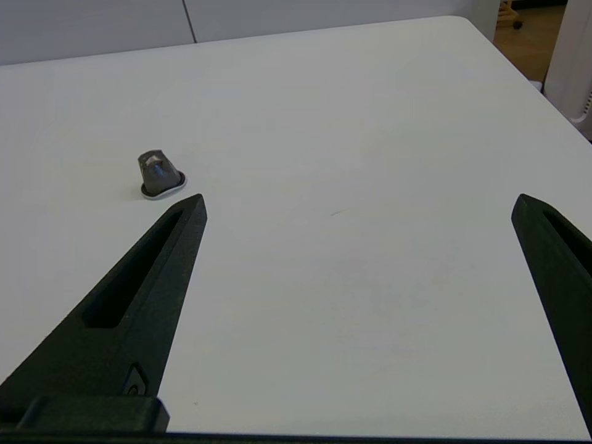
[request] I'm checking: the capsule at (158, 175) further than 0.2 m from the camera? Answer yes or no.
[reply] yes
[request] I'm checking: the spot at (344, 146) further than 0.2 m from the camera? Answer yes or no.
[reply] yes
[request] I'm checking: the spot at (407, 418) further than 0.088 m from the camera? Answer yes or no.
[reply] yes
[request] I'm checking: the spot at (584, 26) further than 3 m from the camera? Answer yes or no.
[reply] no
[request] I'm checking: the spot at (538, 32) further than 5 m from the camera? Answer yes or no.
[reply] no
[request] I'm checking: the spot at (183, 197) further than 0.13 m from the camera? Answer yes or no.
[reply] yes
